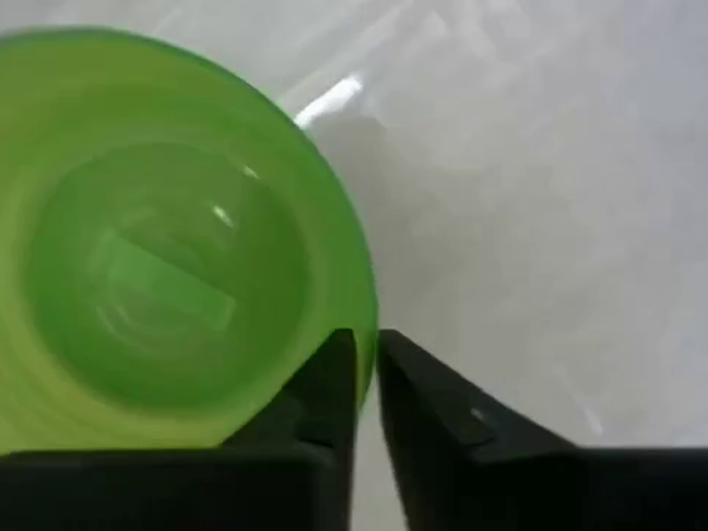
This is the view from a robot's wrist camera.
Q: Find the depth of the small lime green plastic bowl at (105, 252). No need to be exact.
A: about 13cm
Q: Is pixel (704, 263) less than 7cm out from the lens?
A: nope
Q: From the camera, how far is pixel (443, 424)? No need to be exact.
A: about 6cm
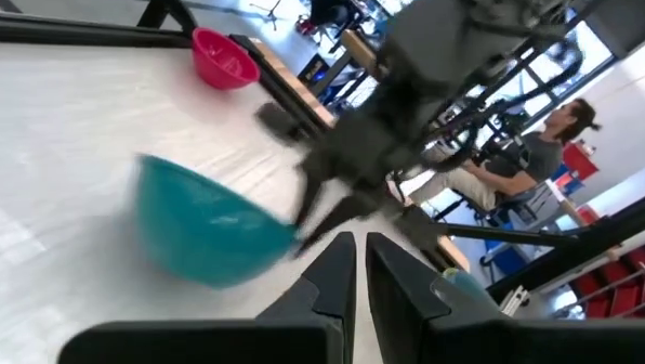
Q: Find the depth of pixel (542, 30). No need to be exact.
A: about 24cm
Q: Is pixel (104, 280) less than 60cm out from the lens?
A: yep
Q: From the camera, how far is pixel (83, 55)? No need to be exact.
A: about 43cm
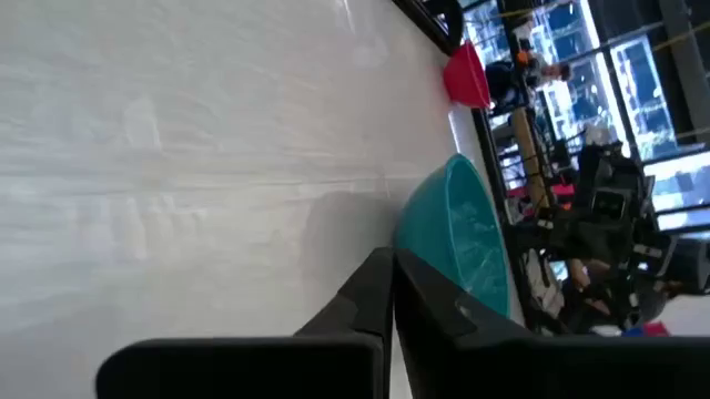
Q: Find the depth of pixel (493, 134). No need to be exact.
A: about 77cm
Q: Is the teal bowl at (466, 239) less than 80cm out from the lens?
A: yep
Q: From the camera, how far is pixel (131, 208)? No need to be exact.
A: about 12cm
